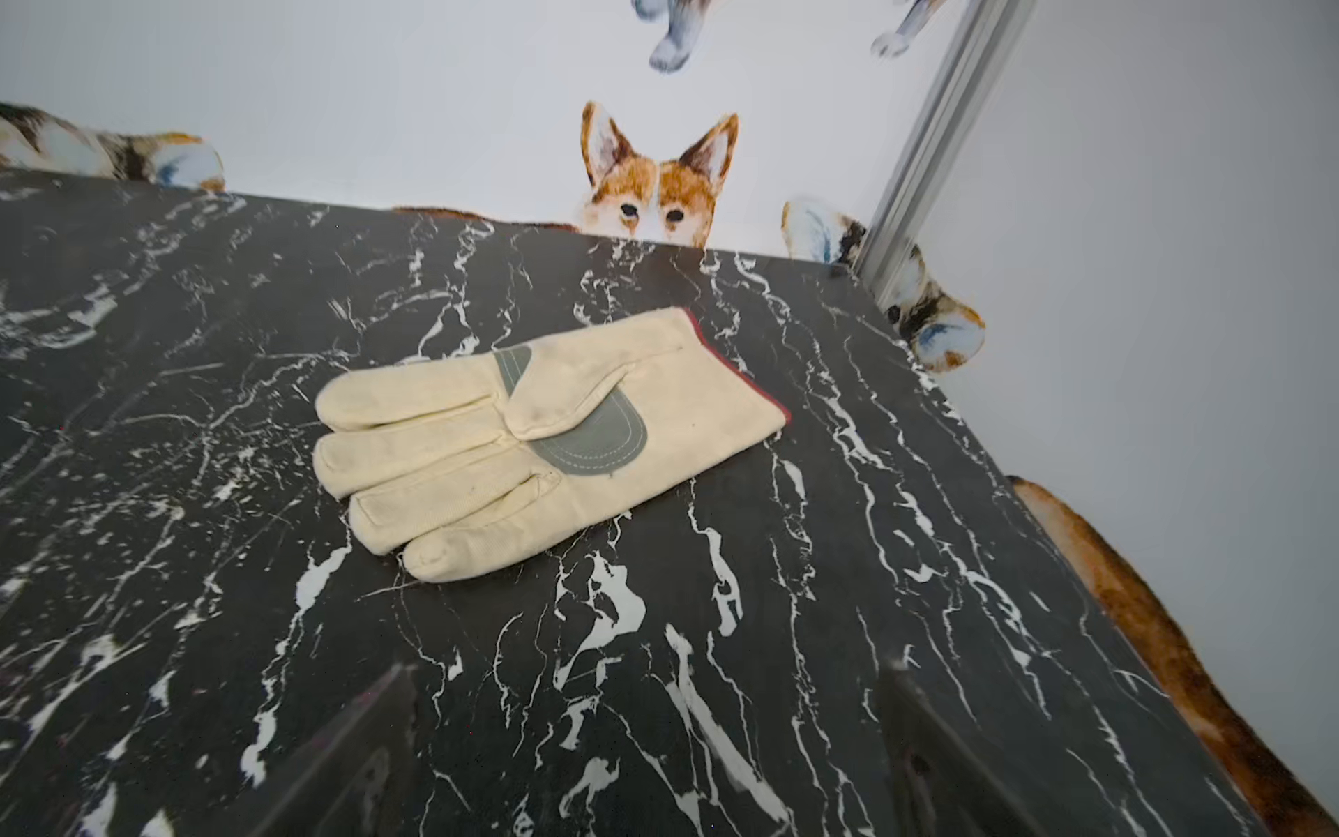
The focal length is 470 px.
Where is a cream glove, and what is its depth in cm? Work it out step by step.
Location: (537, 443)
Edge pixels: (328, 491), (774, 401)
Span in the image = √((774 − 328)² + (491 − 401)²) = 455 px
Physical span ≈ 25.2 cm
Distance from the camera = focal length × physical span ÷ span in the image = 470 × 25.2 ÷ 455 = 26.0 cm
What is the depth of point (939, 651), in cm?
21.9
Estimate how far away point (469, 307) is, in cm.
34.7
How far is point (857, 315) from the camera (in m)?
0.43
